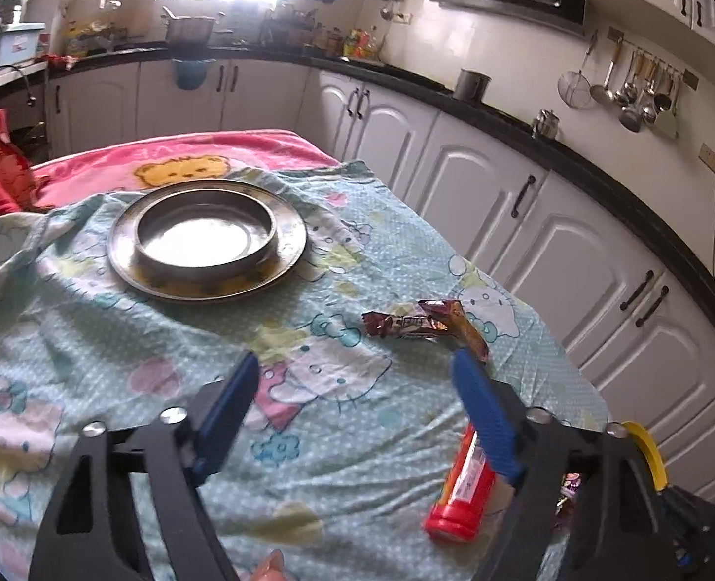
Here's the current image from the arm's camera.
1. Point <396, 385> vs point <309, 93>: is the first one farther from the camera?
no
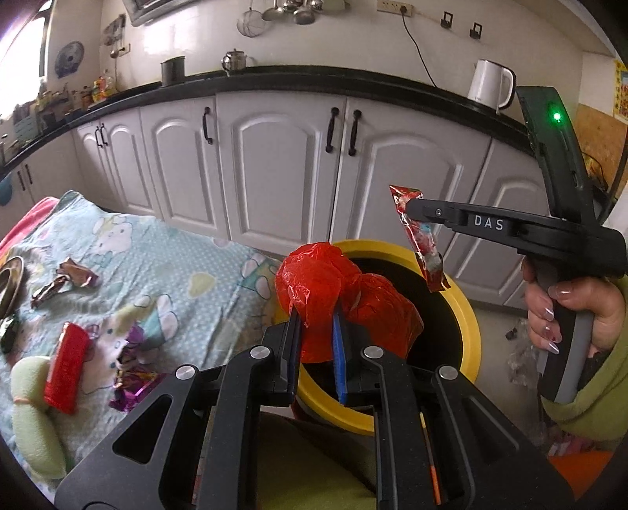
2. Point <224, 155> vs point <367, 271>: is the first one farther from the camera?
yes
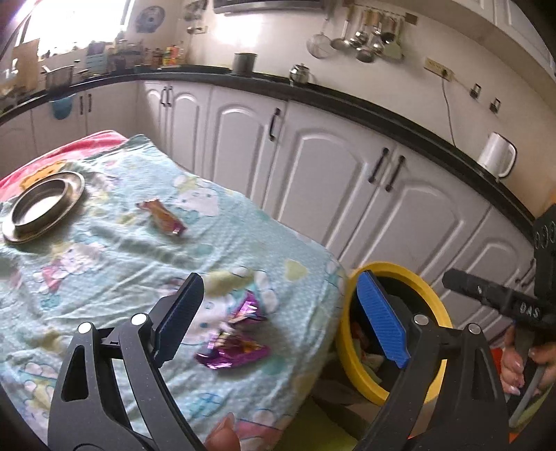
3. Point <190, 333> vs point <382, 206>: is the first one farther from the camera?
no
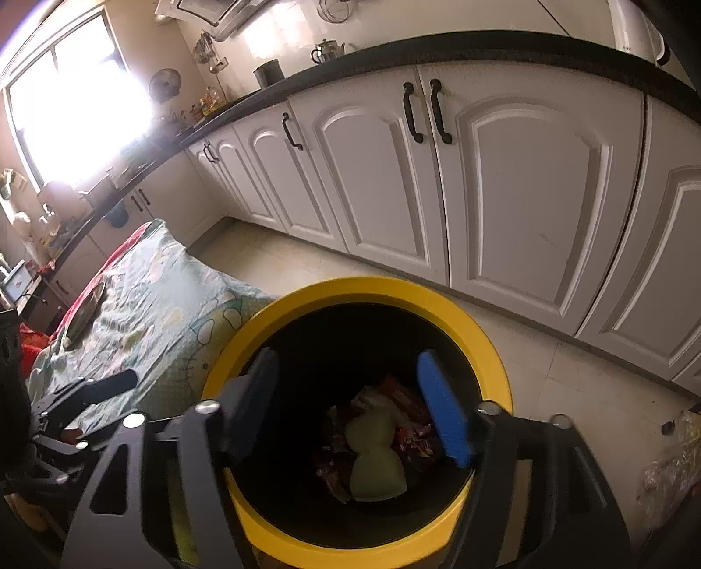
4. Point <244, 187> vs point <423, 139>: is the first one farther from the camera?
yes
